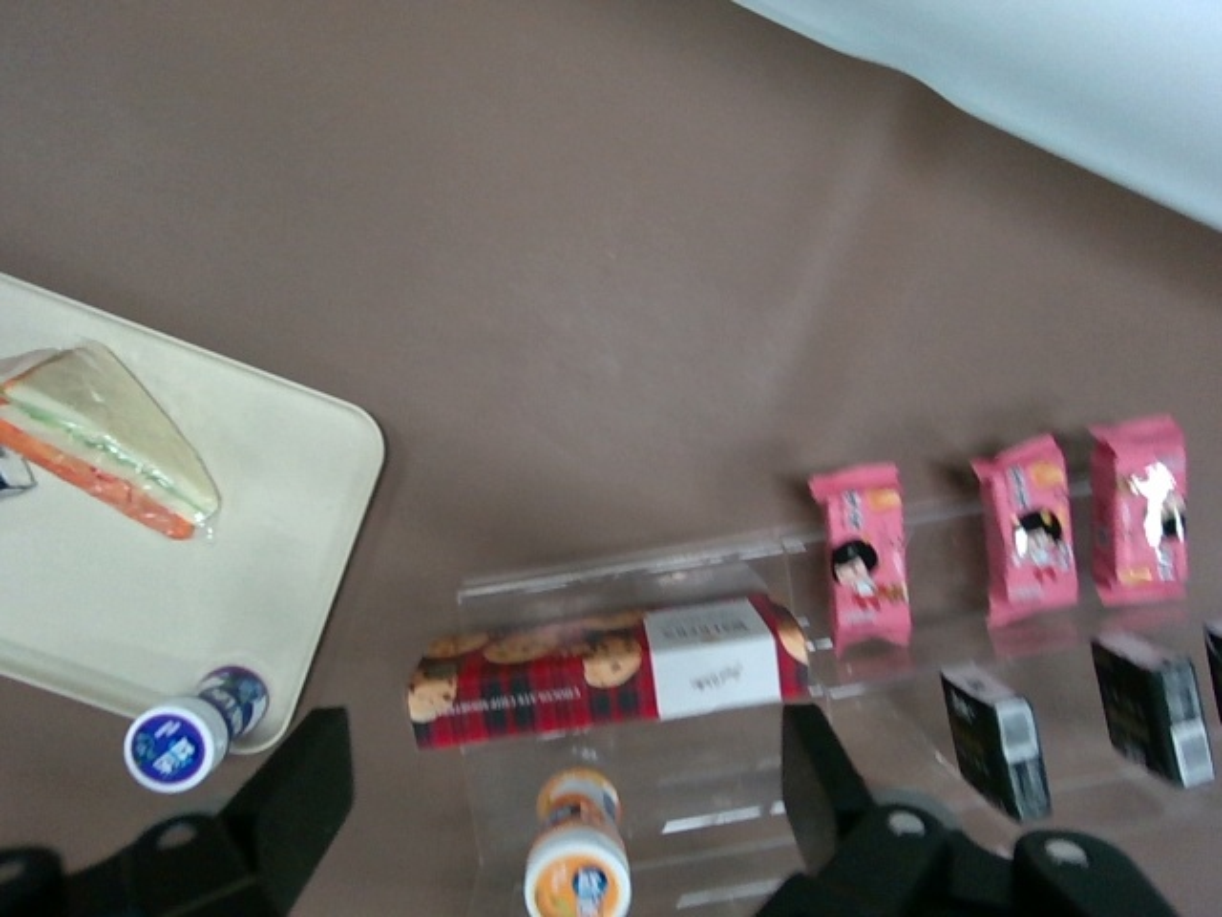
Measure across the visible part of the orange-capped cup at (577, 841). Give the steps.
Real span ≈ 4.8 cm
Endpoints: (533, 841), (623, 841)
Span in pixels = 623 - 533 = 90 px
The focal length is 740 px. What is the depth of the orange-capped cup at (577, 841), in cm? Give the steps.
Distance from the camera = focal length * real span / span in pixels = 740 * 4.8 / 90 = 39.5 cm
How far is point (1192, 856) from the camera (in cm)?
57.3
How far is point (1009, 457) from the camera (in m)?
0.485
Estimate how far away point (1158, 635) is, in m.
0.561
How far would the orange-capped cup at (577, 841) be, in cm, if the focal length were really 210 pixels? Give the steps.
Distance from the camera = focal length * real span / span in pixels = 210 * 4.8 / 90 = 11.2 cm
